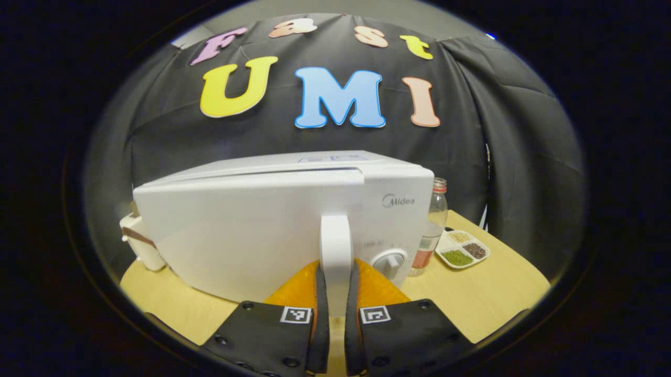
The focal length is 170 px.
I need the actual distance from the white boxy microwave oven located at (252, 225) to pixel (343, 185), not the on-screen one.
Answer:
3.7 inches
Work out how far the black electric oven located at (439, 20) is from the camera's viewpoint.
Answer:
I can't see the black electric oven here.
